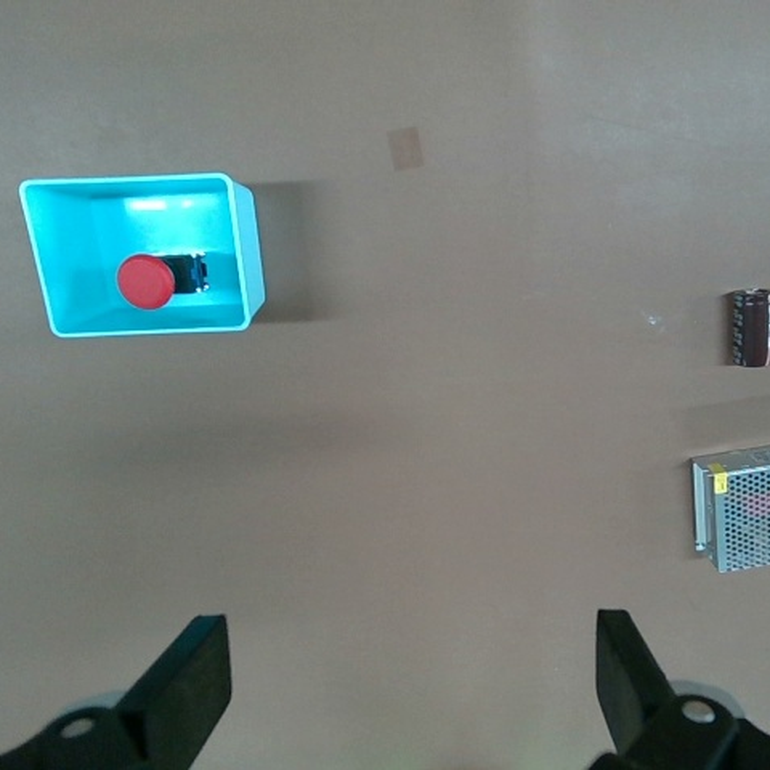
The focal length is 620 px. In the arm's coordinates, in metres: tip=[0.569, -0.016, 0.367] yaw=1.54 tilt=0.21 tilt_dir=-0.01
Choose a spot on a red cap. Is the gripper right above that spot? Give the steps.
Red cap: at (146, 279)
Spot straight below the gripper: (440, 333)
Error right in the image ≈ -0.197 m
Error up in the image ≈ 0.059 m
Image right, in the arm's axes = (cos(yaw), sin(yaw)) = (cos(1.54), sin(1.54)) = (0.031, 1.000)
Image up, in the arm's axes = (-sin(yaw), cos(yaw)) = (-1.000, 0.031)
Move = error right × image right + error up × image up = -0.197 × (0.031, 1.000) + 0.059 × (-1.000, 0.031) = (-0.065, -0.195) m
Target = tip + move = (0.569, -0.016) + (-0.065, -0.195) = (0.504, -0.211) m
Distance to move = √((-0.065)² + (-0.195)²) = 0.206 m
Lined up (within 0.02 m)? 0.206 ≥ 0.02, so no
